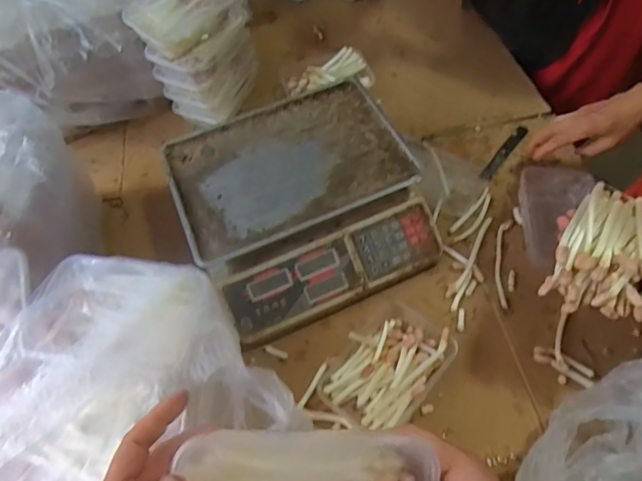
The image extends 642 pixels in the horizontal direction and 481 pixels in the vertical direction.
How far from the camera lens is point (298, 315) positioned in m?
0.625

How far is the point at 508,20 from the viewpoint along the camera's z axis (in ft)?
2.664

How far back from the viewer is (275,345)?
2.093 ft

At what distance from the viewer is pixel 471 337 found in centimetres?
61.6

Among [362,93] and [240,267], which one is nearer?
[240,267]

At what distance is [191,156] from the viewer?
26.69 inches

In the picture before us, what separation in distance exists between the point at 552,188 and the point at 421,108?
0.268 meters

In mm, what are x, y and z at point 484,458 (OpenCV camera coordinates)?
(195, 260, 534)

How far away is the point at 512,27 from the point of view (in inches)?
32.18

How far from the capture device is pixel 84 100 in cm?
73.9

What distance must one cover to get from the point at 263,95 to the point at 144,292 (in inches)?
19.83

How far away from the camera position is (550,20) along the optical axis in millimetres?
768

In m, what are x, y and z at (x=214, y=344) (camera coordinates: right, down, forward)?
(-0.099, 0.097, 0.417)

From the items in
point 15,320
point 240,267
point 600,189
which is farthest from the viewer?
point 240,267

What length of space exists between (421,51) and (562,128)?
33.7 centimetres

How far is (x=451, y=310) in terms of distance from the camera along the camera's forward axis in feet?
2.079

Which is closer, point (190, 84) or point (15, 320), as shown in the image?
point (15, 320)

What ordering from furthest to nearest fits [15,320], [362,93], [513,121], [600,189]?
[513,121] > [362,93] > [600,189] > [15,320]

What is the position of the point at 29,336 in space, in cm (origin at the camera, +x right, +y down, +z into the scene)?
(-28.2, 9.3, 43.3)

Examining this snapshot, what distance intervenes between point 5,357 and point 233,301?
256 millimetres

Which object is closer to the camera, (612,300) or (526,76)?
(612,300)

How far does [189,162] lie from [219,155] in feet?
0.152

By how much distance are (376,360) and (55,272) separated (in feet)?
1.263
